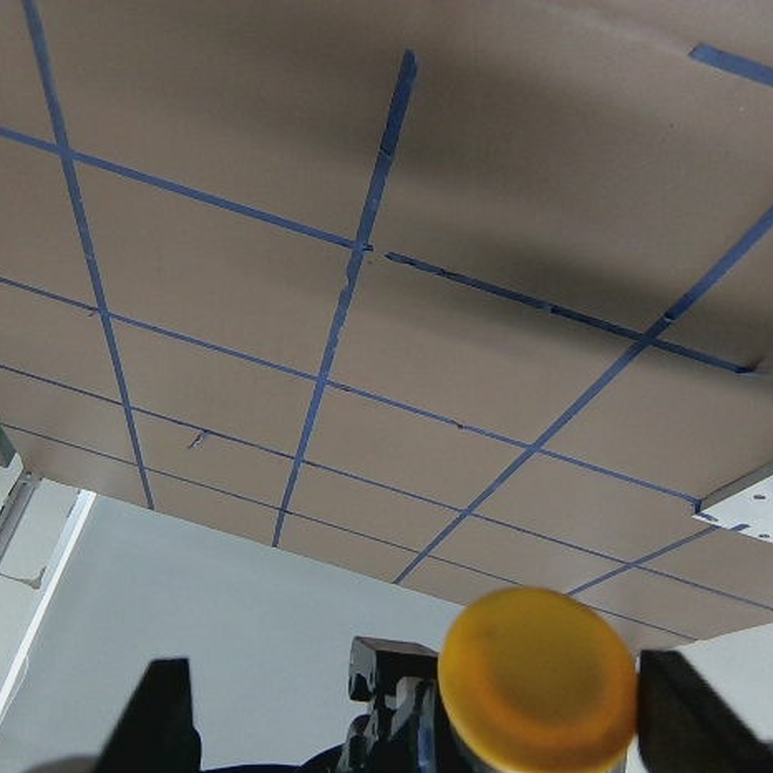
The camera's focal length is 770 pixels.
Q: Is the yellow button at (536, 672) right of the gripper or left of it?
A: right
